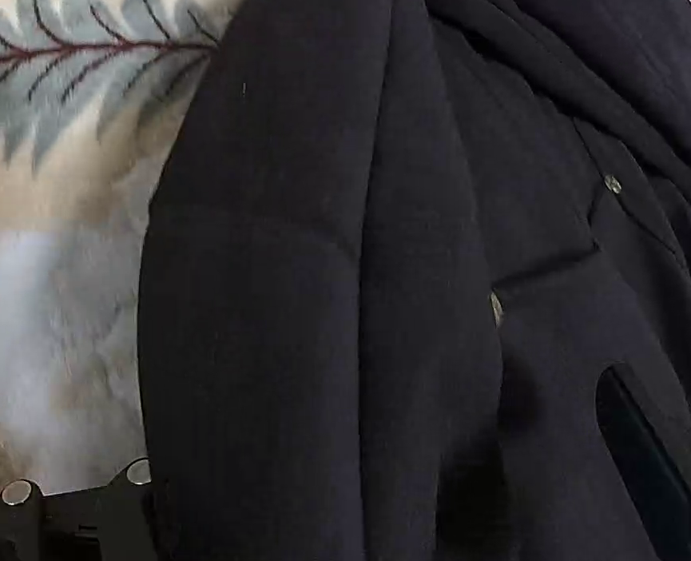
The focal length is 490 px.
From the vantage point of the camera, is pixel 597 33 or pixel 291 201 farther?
pixel 597 33

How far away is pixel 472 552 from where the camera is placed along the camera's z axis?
0.097 m

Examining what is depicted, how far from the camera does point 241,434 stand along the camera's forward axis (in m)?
0.074

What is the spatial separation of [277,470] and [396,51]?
100 millimetres

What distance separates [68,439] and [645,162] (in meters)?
0.324

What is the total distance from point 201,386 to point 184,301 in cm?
1.5

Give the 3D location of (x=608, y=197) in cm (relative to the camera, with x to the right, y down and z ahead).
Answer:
(12.7, -4.0, 21.3)

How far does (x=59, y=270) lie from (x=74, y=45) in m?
0.069

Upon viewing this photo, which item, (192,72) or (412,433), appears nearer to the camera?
(412,433)

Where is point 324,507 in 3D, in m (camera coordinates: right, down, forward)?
(-0.005, 0.035, 0.072)

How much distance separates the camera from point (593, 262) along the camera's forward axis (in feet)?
0.511

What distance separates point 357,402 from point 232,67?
0.075m

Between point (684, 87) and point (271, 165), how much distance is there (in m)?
0.293

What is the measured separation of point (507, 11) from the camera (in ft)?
0.636

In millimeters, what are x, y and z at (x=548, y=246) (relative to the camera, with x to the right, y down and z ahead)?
(65, -10, 148)

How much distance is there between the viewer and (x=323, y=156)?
0.303 ft

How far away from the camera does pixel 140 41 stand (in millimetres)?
133

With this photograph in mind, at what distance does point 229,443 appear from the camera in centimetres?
7.3

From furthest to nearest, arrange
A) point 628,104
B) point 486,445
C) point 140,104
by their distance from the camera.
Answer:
point 628,104 → point 140,104 → point 486,445

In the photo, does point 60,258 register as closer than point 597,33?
Yes

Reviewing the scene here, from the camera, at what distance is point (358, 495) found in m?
0.077

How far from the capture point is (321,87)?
9.7 centimetres

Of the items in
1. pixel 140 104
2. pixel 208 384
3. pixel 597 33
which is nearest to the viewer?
pixel 208 384
